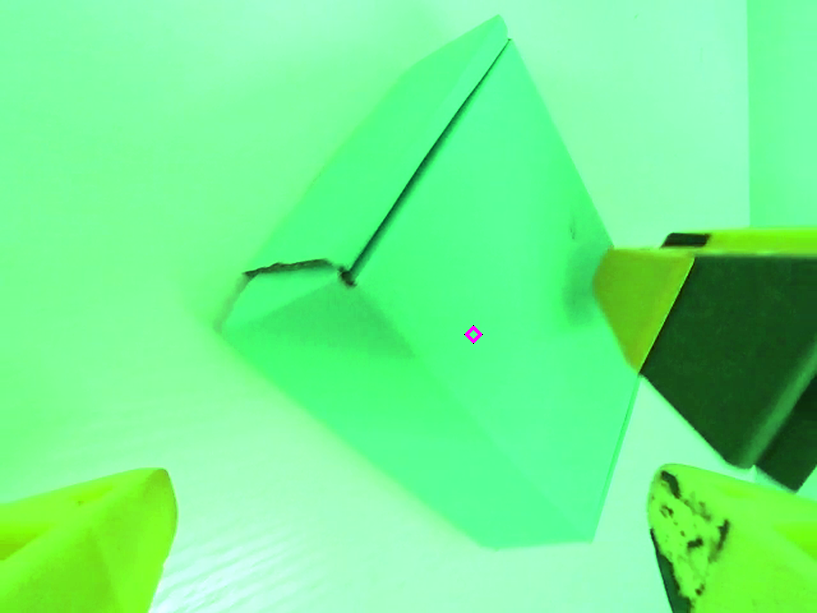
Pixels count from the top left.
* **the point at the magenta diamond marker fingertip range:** 5 cm
